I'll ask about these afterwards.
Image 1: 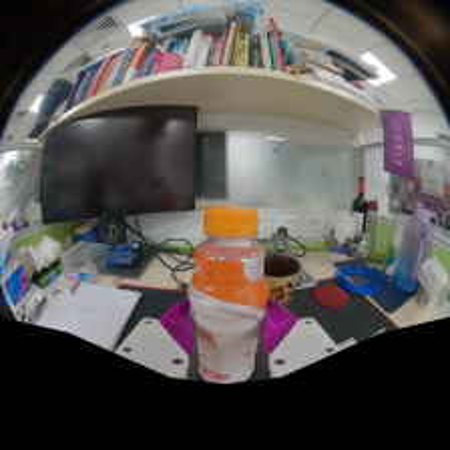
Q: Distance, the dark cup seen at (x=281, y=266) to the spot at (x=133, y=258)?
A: 38.4 centimetres
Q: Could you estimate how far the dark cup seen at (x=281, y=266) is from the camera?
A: 29.4 centimetres
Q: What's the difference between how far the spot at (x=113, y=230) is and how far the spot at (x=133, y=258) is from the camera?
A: 6.6 centimetres
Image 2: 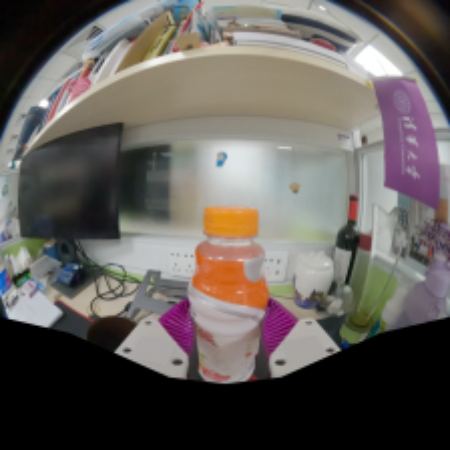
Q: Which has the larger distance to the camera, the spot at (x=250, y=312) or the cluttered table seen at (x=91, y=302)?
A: the cluttered table seen at (x=91, y=302)
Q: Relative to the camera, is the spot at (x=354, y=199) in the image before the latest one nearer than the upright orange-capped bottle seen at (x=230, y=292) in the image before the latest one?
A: nope
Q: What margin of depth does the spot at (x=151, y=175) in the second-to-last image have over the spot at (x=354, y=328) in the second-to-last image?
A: 24.2 centimetres
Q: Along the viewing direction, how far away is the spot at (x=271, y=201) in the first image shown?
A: 57.8 centimetres
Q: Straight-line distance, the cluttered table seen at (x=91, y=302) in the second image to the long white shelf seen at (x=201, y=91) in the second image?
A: 53.8 centimetres
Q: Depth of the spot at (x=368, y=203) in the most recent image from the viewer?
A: 34.2 centimetres
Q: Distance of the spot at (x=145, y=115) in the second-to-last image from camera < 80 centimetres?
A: yep
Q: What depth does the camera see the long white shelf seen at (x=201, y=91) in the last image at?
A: 25.5 centimetres
